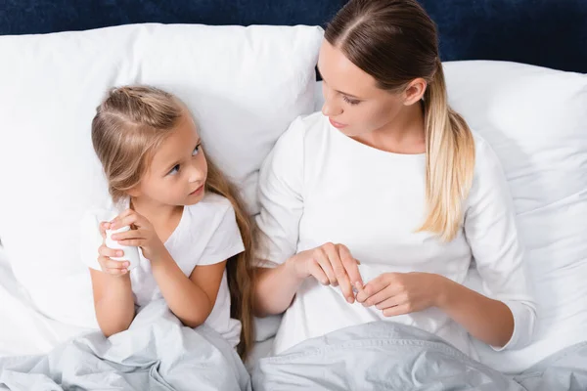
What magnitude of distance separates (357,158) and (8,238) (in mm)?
659

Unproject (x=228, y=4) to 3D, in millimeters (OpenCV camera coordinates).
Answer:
(-136, -399, 1614)

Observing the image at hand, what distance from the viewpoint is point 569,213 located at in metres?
1.50

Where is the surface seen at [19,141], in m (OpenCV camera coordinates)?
(-0.49, -0.10, 1.37)

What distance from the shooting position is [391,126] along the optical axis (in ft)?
4.55

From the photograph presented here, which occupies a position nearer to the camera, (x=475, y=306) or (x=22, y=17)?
(x=475, y=306)

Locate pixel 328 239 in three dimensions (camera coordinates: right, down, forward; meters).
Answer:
(0.06, 0.08, 1.39)

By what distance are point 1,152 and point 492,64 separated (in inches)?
38.4

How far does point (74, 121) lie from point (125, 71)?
0.13 metres

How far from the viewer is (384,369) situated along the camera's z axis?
4.05ft

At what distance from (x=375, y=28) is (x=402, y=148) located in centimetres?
26

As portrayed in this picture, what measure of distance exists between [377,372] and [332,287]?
198 millimetres

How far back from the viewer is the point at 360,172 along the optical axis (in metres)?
1.38

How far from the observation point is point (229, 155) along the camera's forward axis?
4.79 ft

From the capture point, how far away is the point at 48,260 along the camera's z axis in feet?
4.63

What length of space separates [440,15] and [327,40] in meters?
0.53

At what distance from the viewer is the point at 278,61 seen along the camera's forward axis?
1453mm

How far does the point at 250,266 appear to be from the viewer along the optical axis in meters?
1.45

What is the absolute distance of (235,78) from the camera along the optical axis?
144 centimetres
